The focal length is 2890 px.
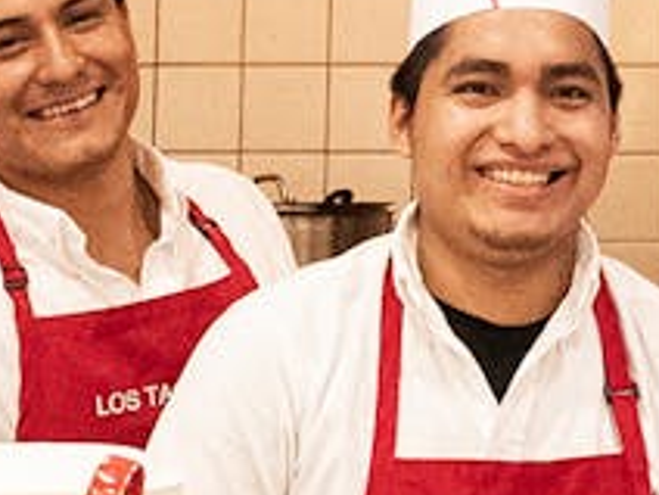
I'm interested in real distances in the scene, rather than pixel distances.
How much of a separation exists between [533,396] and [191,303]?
2.42 feet

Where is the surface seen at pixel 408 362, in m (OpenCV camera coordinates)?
(0.09, 0.12, 3.18)

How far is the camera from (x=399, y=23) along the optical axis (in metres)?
5.69

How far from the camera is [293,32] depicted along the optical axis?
5733mm

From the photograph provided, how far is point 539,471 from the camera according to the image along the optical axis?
3.13m

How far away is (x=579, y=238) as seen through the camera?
3315mm

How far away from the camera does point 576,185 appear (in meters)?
3.20

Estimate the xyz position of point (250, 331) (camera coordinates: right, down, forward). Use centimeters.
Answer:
(-8, 9, 323)

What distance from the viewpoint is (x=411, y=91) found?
332cm

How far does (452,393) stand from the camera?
3172mm

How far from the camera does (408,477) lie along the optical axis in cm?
314

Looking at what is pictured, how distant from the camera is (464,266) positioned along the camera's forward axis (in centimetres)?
321

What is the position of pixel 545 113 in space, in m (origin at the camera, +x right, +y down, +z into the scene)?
(0.24, -0.15, 3.19)
